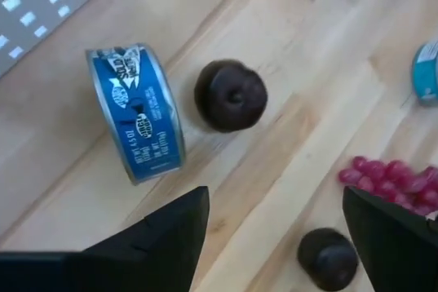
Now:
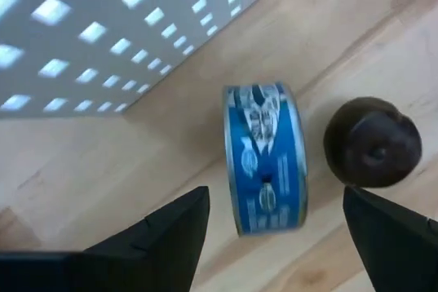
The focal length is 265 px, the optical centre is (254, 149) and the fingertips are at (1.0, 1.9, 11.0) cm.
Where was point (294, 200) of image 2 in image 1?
[168, 128]
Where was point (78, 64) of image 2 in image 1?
out of view
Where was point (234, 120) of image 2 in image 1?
[100, 67]
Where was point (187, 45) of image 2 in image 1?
[38, 24]
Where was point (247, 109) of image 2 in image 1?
[110, 58]
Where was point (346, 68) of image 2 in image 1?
[202, 41]
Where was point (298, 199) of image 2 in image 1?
[172, 127]
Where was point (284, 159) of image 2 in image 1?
[151, 91]
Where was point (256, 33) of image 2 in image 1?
[112, 16]
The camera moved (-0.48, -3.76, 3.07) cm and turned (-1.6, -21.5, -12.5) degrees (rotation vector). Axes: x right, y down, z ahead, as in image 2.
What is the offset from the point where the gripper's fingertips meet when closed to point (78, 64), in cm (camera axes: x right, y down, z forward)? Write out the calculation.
Match in image 1: out of view, so can't triangulate
Depth ≈ 10.6 cm
Right of the camera = (x − centre x) × depth / focal length = (78 − 254) × 10.6 / 265 = -7.0 cm
Down from the camera = (y − centre y) × depth / focal length = (64 − 149) × 10.6 / 265 = -3.4 cm
Offset = (right, down, depth) − fingertips = (-7.0, -3.4, 10.6) − (1.0, 1.9, 11.0) = (-8.0, -5.3, -0.4) cm
Between the fingers? no
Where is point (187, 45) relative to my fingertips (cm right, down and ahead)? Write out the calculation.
Match in image 1: (38, 24)
Lens distortion: small
Corrected for the turn = (38, 24) rotated by (1.6, 21.5, 12.5) degrees = (193, 10)
Disparity in y = 10 − 45 = -35 px
Pixels from centre = 10 − 149 = -139 px
Depth = (focal length × move down − pixels from centre × move ahead) / disparity = (265 × (-3.76) − (-139) × 3.07) / (-35) = (-996.4 − (-426.73)) / (-35) = -569.67 / (-35) = 16.3 cm
Right of the camera = (x − centre x) × depth / focal length = (187 − 254) × 16.3 / 265 = -4.1 cm
Down from the camera = (y − centre y) × depth / focal length = (45 − 149) × 16.3 / 265 = -6.4 cm
Offset = (right, down, depth) − fingertips = (-4.1, -6.4, 16.3) − (1.0, 1.9, 11.0) = (-5.1, -8.3, 5.3) cm
Between the fingers? no
